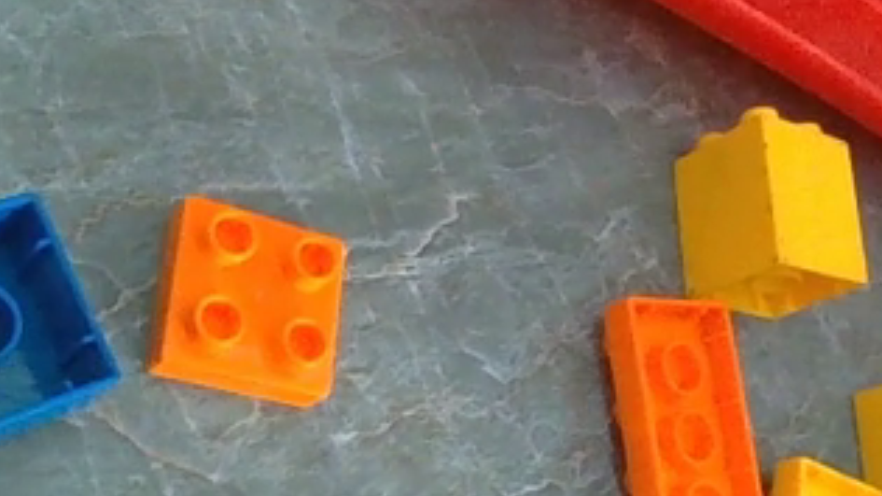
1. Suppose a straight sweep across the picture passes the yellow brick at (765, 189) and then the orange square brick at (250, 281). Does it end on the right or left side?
left
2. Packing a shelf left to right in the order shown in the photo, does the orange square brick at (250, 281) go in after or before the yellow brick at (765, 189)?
before
